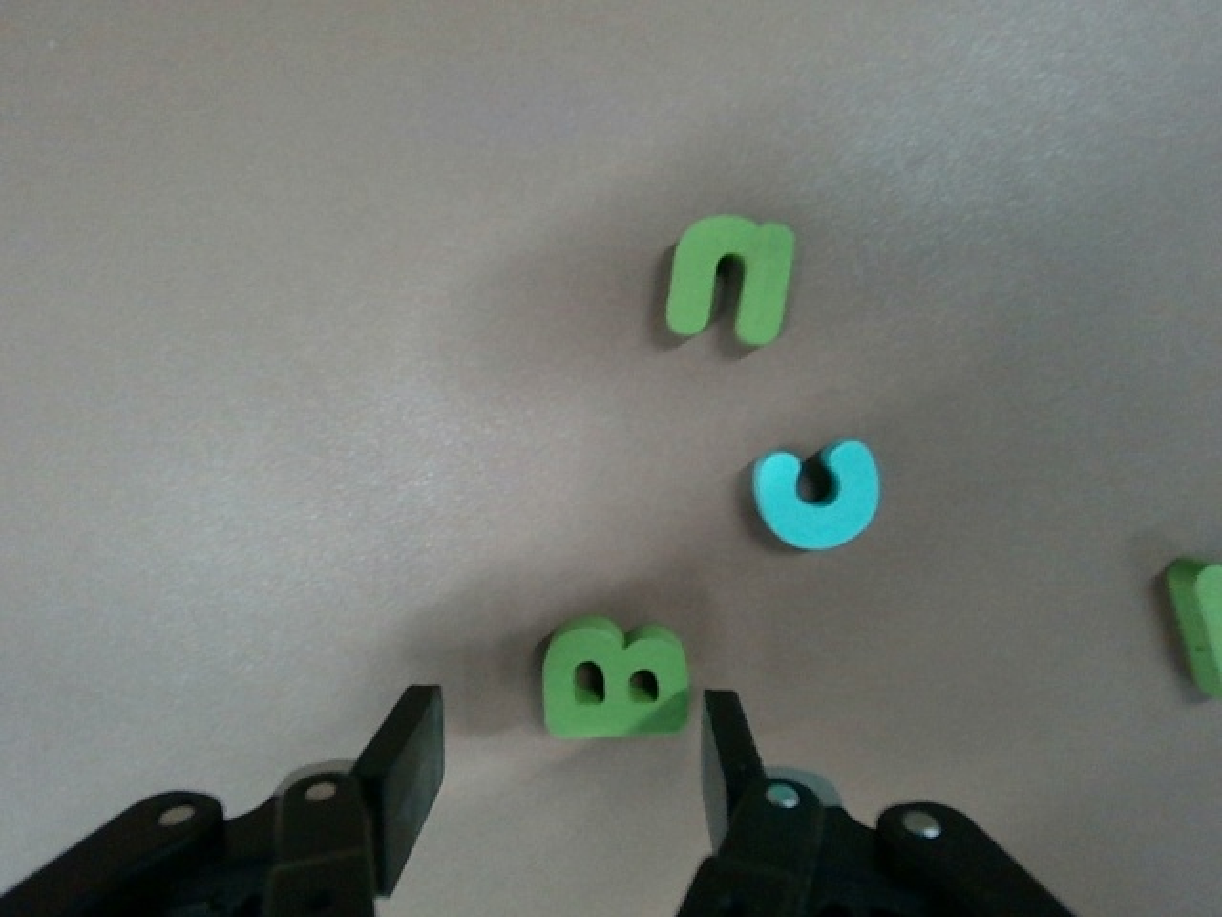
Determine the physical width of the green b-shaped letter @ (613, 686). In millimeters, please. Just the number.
31

